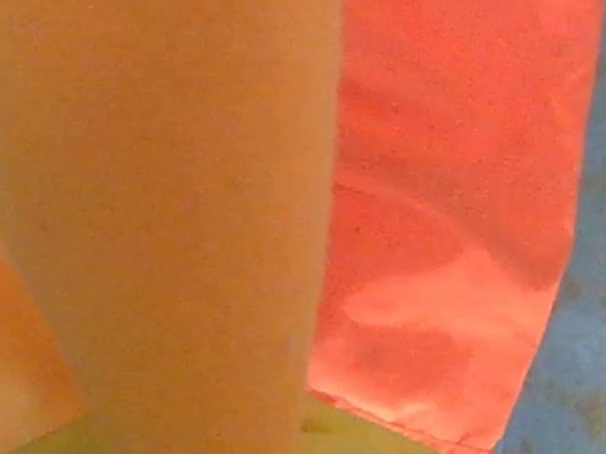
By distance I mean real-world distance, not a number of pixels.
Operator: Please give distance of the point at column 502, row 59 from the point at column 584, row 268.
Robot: roughly 20.2 centimetres
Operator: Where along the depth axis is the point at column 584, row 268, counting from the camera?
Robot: roughly 51.6 centimetres
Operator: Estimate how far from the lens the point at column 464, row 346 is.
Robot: roughly 37.8 centimetres
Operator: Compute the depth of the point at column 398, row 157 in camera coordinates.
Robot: roughly 33.9 centimetres
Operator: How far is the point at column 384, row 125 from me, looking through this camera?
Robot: roughly 33.4 centimetres
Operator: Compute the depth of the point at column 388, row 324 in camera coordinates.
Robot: roughly 34.2 centimetres
